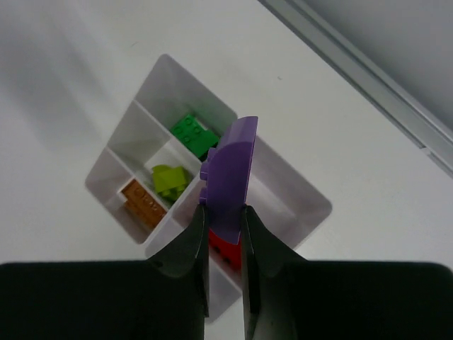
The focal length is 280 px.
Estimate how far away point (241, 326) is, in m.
0.31
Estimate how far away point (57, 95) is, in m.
0.39
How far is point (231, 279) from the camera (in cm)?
23.7
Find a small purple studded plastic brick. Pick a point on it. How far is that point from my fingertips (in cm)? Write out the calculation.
Where the fingertips would meet: pixel (226, 214), depth ≈ 14.9 cm
Small purple studded plastic brick: pixel (225, 170), depth ≈ 13.3 cm
Forward = object depth - fingertip depth = 13.3 - 14.9 = -1.6 cm
Right of the fingertips ≈ 0.0 cm
Down from the fingertips ≈ -2.3 cm
Total distance = sqrt(forward^2 + right^2 + down^2) = sqrt((-1.6)^2 + 0.0^2 + (-2.3)^2) = 2.8 cm
